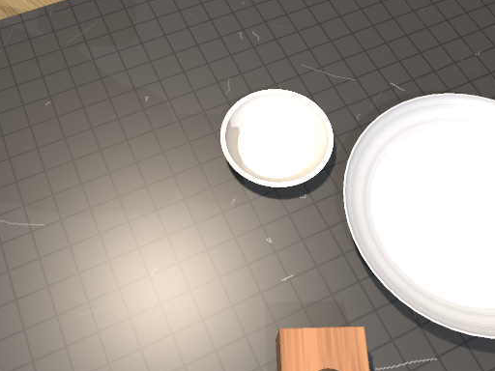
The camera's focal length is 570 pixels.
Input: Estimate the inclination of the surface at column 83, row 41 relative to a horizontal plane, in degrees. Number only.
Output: 0
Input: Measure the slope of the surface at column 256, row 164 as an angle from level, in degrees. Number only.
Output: 0
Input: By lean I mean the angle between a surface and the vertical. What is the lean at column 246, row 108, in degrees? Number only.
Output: 36
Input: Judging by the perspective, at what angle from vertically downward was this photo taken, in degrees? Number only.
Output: 25
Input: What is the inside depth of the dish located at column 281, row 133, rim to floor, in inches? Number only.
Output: 0.4
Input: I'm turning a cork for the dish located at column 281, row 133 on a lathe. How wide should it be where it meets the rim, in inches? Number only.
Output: 2.4
